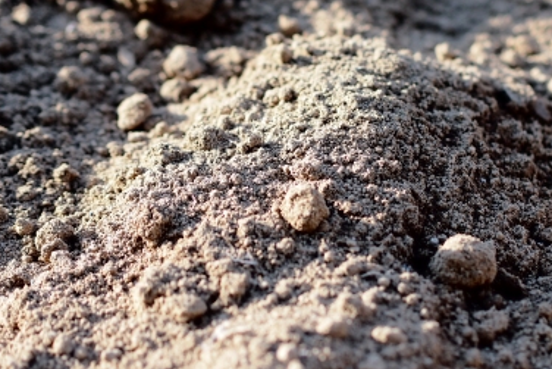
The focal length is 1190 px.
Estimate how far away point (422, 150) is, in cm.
22.4
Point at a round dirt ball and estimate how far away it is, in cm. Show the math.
Pixel: (464, 262)
Opposite edges: (430, 262), (496, 262)
Size in pixels = 496 - 430 = 66 px
Physical size ~ 1.2 cm
Depth = focal length * physical size / size in pixels = 1190 * 1.2 / 66 = 21.6 cm
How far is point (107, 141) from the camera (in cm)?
23.6
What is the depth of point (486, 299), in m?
0.209
